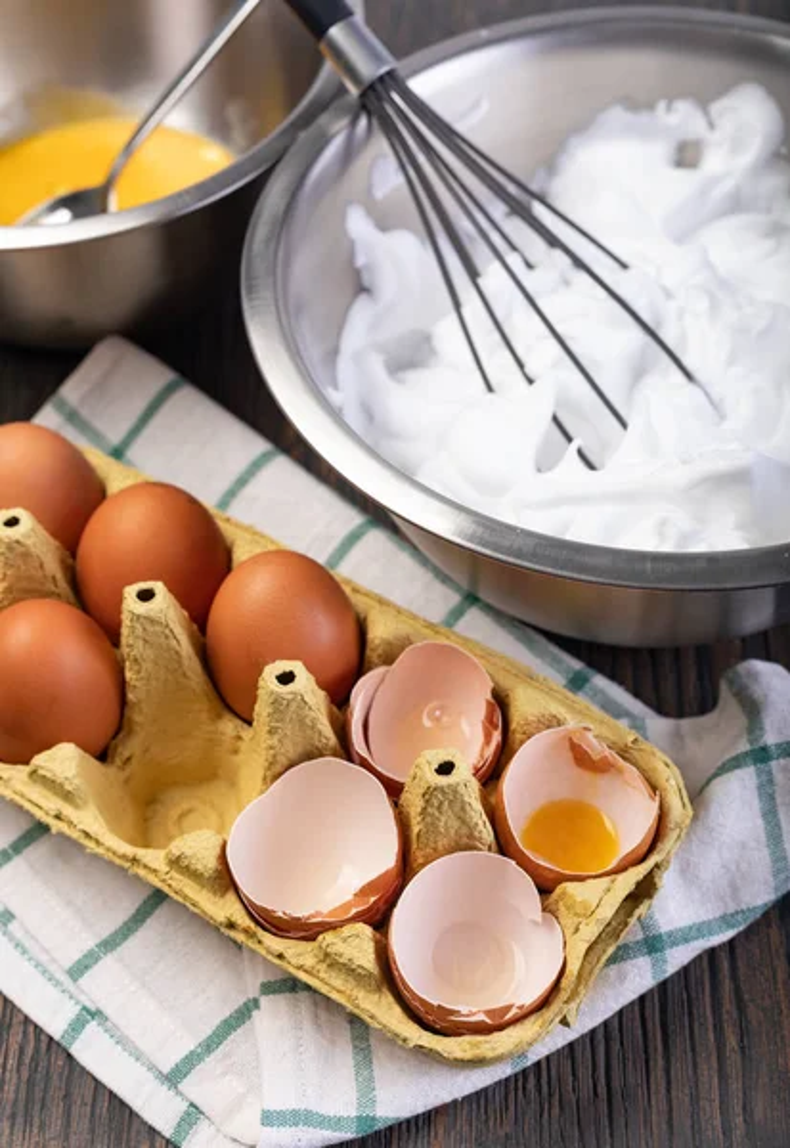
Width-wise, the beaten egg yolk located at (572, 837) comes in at 26 millimetres.
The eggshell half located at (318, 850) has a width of 46 millimetres.
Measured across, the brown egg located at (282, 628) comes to 42 millimetres.
